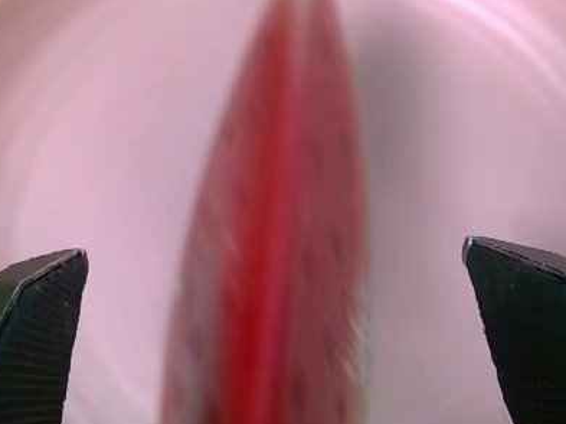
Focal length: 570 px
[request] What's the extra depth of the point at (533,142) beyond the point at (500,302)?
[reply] Approximately 6.6 cm.
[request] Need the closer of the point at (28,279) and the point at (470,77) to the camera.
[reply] The point at (28,279).
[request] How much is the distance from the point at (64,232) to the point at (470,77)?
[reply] Approximately 12.1 cm.
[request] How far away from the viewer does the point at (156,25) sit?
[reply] Approximately 16.6 cm.
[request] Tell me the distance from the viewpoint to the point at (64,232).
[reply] Approximately 15.0 cm.
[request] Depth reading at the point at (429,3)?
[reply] Approximately 17.0 cm.
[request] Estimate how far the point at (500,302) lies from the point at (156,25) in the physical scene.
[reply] Approximately 12.3 cm.
